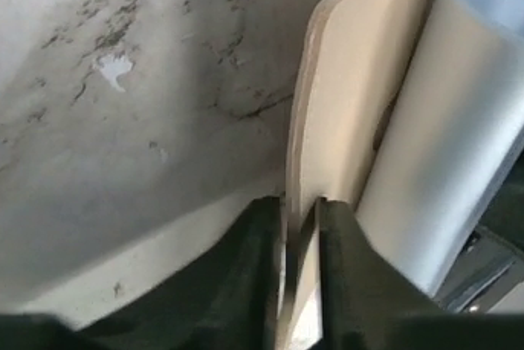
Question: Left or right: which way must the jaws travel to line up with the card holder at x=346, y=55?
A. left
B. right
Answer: B. right

